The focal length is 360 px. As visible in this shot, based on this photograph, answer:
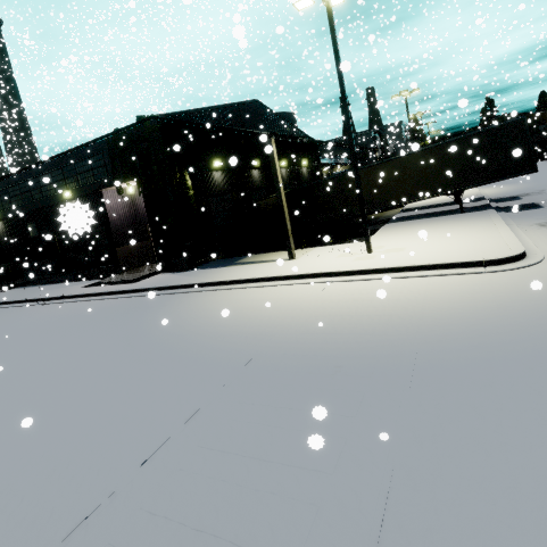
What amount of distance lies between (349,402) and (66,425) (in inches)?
184

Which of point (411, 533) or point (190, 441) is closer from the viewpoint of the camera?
point (411, 533)

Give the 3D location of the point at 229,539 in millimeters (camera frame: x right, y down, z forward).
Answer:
(-439, 2491, 3661)

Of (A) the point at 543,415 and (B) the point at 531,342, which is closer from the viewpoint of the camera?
(A) the point at 543,415

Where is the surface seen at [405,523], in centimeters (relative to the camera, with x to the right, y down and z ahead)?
(116, 221, 357)

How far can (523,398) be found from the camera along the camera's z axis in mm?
4967

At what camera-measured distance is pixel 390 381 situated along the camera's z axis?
231 inches

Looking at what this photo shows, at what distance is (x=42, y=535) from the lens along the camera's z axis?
4.02 meters

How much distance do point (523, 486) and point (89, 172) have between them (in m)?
22.5

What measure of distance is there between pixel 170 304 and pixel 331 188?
13.5 m

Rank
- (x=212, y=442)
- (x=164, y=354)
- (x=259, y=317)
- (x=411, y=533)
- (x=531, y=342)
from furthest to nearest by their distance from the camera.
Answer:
1. (x=259, y=317)
2. (x=164, y=354)
3. (x=531, y=342)
4. (x=212, y=442)
5. (x=411, y=533)

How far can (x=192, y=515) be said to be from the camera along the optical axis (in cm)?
398

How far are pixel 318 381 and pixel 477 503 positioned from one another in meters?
2.81

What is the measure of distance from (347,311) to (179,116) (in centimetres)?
1504

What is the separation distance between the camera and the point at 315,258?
15.2 metres

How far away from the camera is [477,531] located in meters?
3.39

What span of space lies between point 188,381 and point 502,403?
493 centimetres

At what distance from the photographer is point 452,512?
3.60m

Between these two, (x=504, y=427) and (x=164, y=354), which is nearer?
(x=504, y=427)

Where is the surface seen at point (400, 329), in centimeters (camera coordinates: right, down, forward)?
(252, 108, 765)

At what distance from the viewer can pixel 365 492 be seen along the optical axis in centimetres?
393

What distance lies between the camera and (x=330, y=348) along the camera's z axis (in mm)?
7348

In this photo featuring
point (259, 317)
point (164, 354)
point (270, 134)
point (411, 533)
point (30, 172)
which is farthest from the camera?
point (30, 172)
